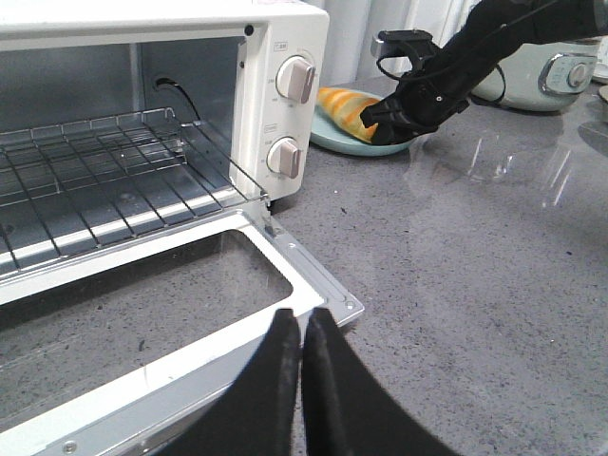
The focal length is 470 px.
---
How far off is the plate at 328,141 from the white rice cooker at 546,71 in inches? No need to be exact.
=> 16 inches
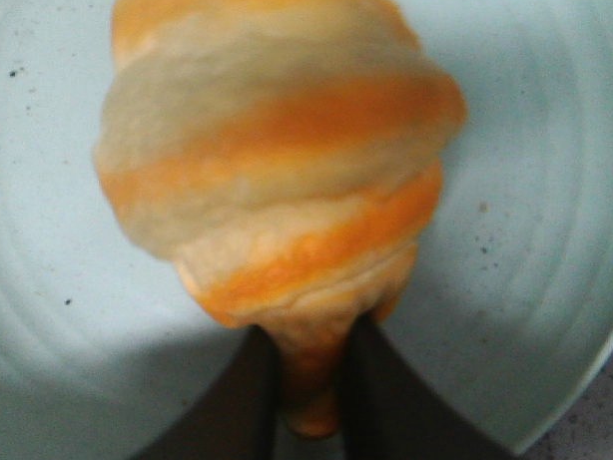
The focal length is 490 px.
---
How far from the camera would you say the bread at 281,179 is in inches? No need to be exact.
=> 3 inches
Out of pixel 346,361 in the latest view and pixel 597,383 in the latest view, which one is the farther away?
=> Pixel 597,383 in the latest view
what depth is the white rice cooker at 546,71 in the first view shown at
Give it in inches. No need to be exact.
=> 30 inches
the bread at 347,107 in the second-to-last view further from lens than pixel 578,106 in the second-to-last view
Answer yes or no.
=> No
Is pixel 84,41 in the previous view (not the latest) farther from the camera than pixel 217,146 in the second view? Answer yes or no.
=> Yes
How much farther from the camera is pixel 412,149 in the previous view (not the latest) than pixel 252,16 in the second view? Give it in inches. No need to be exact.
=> 22 inches
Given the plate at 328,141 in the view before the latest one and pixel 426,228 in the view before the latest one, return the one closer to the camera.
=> Pixel 426,228 in the view before the latest one
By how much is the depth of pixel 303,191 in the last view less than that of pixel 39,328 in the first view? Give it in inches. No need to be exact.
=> 10 inches
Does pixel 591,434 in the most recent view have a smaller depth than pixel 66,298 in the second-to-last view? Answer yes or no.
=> Yes
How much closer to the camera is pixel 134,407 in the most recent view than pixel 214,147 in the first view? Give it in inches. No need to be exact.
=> 13 inches
